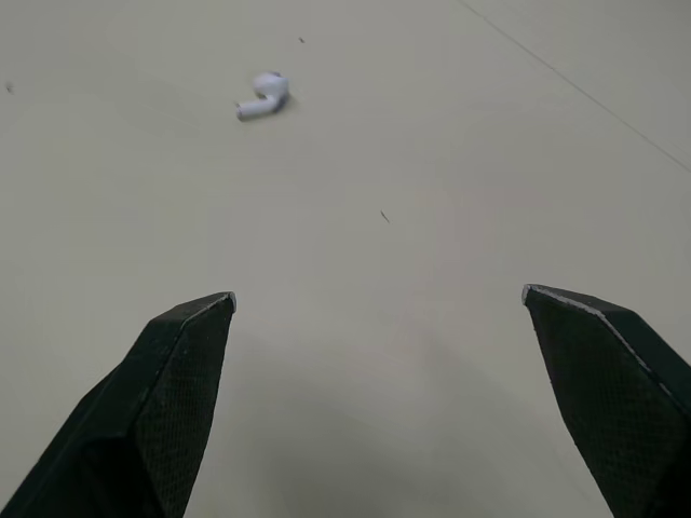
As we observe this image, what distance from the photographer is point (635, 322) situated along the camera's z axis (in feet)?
0.234

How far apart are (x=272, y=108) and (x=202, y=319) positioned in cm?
16.2

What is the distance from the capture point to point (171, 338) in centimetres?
7.0

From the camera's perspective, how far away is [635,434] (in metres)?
0.064

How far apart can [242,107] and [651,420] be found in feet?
0.663

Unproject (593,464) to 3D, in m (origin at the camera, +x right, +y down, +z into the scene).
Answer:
(0.044, 0.037, 0.075)

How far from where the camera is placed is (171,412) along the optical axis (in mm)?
65

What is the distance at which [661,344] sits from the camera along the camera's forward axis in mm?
66

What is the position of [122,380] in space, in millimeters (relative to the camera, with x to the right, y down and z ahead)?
(-33, 18, 62)

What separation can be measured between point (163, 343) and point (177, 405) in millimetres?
10

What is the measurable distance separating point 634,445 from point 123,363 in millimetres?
80

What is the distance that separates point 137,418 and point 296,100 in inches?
7.74

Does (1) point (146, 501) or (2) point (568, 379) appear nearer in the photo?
(1) point (146, 501)

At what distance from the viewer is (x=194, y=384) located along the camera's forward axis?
75 millimetres

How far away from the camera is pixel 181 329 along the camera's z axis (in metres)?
0.072

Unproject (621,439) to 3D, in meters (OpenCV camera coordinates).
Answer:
(0.044, 0.029, 0.067)

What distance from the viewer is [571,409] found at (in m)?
0.081

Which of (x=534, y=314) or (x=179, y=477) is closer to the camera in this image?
(x=179, y=477)

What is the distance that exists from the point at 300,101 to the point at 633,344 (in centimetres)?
19.7

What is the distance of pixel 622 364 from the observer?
67 mm
